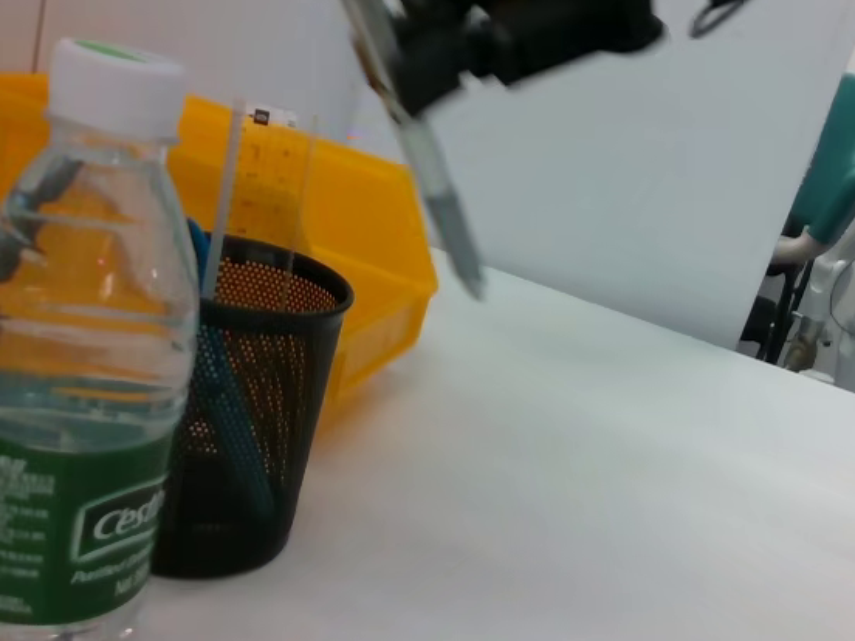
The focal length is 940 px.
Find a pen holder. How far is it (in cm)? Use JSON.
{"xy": [270, 327], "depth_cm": 30.7}
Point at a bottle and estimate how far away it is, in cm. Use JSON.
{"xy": [98, 267], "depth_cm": 23.2}
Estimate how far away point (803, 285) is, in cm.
233.0
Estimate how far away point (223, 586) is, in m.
0.335
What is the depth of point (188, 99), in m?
0.542
